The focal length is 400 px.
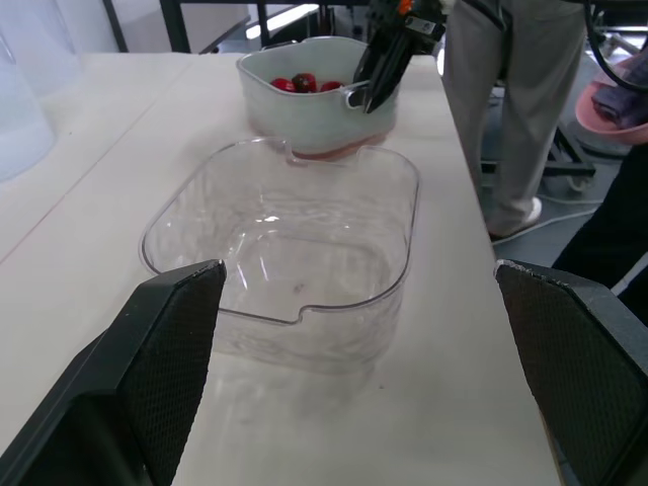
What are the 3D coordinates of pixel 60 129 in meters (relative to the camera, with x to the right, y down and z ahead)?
(-0.332, -0.141, 0.492)

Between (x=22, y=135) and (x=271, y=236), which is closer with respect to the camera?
(x=271, y=236)

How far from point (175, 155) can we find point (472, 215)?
31.2 cm

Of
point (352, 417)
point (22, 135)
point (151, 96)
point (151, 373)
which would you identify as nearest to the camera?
point (151, 373)

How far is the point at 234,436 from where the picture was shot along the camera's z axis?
0.21 meters

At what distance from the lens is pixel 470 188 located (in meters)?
0.37

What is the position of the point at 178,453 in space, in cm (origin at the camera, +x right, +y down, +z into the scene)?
(-2.6, 3.8, 7.1)

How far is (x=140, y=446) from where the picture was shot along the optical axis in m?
0.06

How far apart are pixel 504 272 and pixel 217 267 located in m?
0.07

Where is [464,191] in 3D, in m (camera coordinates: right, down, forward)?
(0.128, -0.046, 0.367)

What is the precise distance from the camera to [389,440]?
0.20m

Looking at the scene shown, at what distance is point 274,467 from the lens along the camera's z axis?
19.6 centimetres

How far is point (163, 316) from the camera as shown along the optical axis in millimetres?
67

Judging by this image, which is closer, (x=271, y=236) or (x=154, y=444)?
(x=154, y=444)

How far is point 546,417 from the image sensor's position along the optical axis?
0.08 meters

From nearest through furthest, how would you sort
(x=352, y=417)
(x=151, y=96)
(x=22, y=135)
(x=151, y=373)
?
(x=151, y=373), (x=352, y=417), (x=22, y=135), (x=151, y=96)

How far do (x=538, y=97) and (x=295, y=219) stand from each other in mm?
957

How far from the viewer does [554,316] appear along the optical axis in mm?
77

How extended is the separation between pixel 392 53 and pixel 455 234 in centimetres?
16.7

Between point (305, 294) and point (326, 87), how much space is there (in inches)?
12.08

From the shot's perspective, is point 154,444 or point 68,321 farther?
point 68,321

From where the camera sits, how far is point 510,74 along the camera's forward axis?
102.4 cm

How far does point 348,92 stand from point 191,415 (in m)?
0.34
